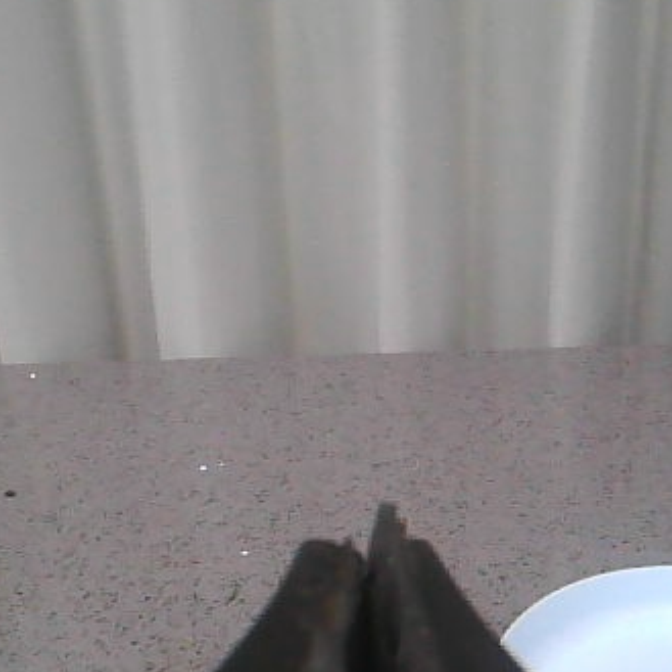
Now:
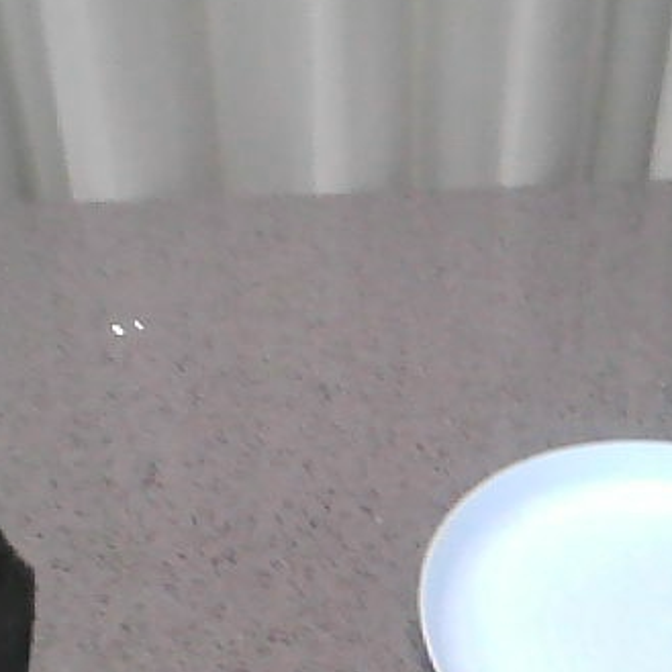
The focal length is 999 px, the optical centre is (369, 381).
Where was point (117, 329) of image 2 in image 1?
[203, 467]
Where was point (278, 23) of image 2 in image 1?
[352, 204]
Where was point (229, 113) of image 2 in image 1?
[306, 282]
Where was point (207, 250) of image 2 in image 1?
[284, 400]
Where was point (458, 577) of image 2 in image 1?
out of view
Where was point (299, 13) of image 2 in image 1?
[371, 196]
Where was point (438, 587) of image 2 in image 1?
out of view
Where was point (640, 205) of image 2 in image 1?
out of view
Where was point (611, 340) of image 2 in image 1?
[660, 481]
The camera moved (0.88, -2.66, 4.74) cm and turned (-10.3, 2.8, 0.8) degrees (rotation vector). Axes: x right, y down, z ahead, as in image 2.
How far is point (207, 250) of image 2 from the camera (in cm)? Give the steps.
In image 1: (284, 400)
Lens distortion: small
Without the rotation = (284, 400) rotated by (10.3, -2.8, -0.8) degrees = (232, 220)
Shift in y = 220 - 250 = -30 px
Pixels from centre = 220 - 381 = -161 px
Depth = (focal length * move down - pixels from centre * move ahead) / shift = (999 * (-2.66) - (-161) * 4.74) / (-30) = (-2657.34 - (-763.14)) / (-30) = -1894.2 / (-30) = 63.1 cm
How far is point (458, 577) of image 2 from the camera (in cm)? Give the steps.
In image 1: out of view, so can't triangulate
Estimated depth ≈ 38.5 cm
